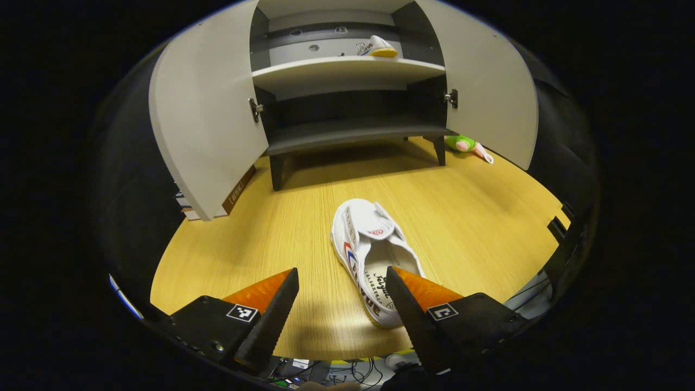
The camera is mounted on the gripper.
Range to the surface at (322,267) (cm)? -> 23.3 cm
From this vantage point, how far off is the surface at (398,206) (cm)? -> 32.1 cm
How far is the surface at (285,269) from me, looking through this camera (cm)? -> 23.3 cm
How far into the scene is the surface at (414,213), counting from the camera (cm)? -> 29.9 cm
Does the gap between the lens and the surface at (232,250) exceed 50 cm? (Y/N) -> N
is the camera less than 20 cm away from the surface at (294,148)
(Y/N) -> N
